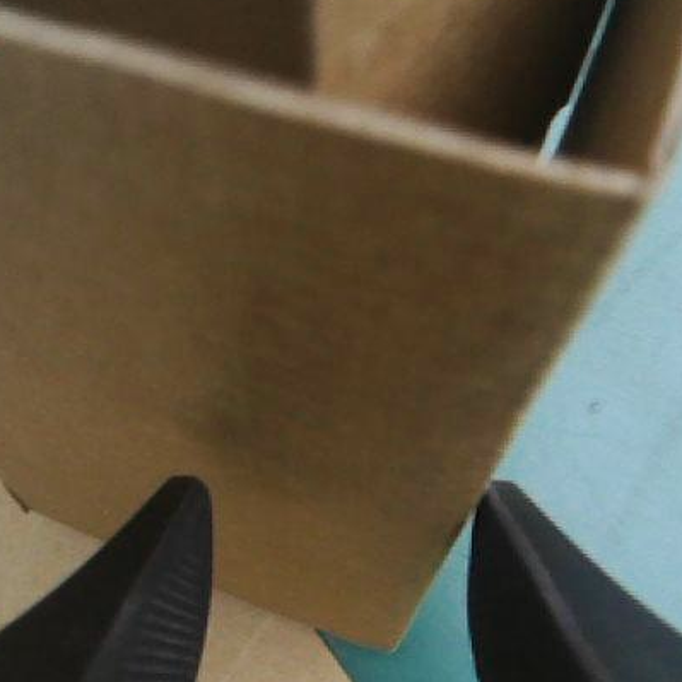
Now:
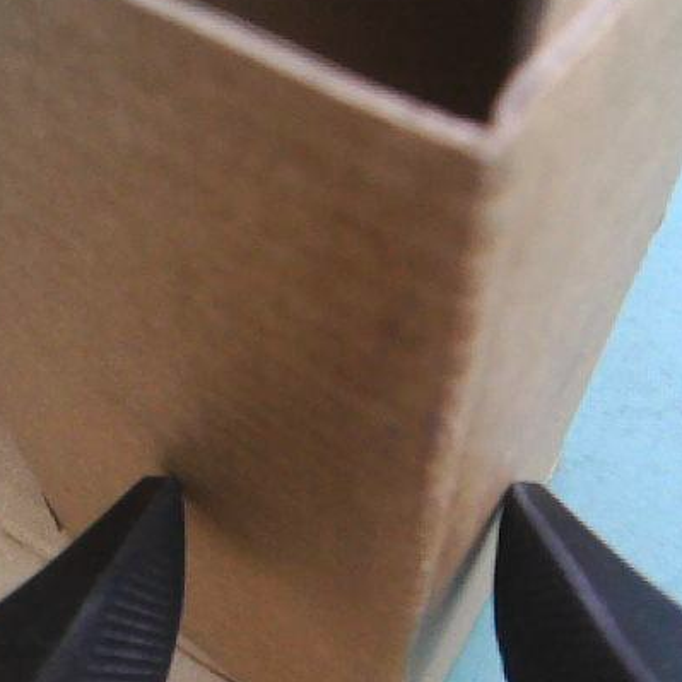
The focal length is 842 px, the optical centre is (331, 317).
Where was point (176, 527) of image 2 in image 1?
on the gripper
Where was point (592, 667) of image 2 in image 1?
on the gripper
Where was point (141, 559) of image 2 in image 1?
on the gripper
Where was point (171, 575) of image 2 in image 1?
on the gripper
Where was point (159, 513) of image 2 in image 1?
on the gripper
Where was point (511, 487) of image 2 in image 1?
on the gripper
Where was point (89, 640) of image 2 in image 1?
on the gripper
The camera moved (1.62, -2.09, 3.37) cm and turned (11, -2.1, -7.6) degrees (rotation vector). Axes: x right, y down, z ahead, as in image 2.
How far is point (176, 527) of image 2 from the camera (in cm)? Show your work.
In image 1: it moves with the camera, so can't triangulate
Depth ~ 11.3 cm
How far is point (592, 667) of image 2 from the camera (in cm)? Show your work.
In image 1: it moves with the camera, so can't triangulate
Depth ~ 8.3 cm
